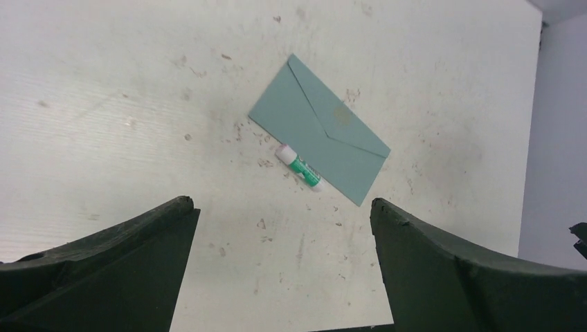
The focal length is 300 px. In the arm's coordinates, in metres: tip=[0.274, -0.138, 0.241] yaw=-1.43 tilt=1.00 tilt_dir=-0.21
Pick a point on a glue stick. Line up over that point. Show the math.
Glue stick: at (286, 153)
Where the gripper would land: (197, 188)
Gap right in the image ≈ 0.108 m
Gap up in the image ≈ 0.044 m
Image right, in the arm's axes = (cos(yaw), sin(yaw)) = (cos(-1.43), sin(-1.43)) = (0.140, -0.990)
Image up, in the arm's axes = (-sin(yaw), cos(yaw)) = (0.990, 0.140)
Move = gap right * image right + gap up * image up = 0.108 * (0.140, -0.990) + 0.044 * (0.990, 0.140) = (0.059, -0.101) m
New position = tip + move = (0.274, -0.138) + (0.059, -0.101) = (0.333, -0.239) m
Length of the move = sqrt(0.059^2 + (-0.101)^2) = 0.117 m
Already lined up (within 0.02 m)? 0.117 >= 0.02, so no
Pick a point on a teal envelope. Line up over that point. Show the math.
Teal envelope: at (300, 112)
Where the gripper would land: (197, 188)
Gap right in the image ≈ 0.135 m
Gap up in the image ≈ 0.104 m
Image right, in the arm's axes = (cos(yaw), sin(yaw)) = (cos(-1.43), sin(-1.43)) = (0.140, -0.990)
Image up, in the arm's axes = (-sin(yaw), cos(yaw)) = (0.990, 0.140)
Move = gap right * image right + gap up * image up = 0.135 * (0.140, -0.990) + 0.104 * (0.990, 0.140) = (0.122, -0.119) m
New position = tip + move = (0.274, -0.138) + (0.122, -0.119) = (0.396, -0.257) m
Length of the move = sqrt(0.122^2 + (-0.119)^2) = 0.170 m
Already lined up (within 0.02 m)? 0.170 >= 0.02, so no
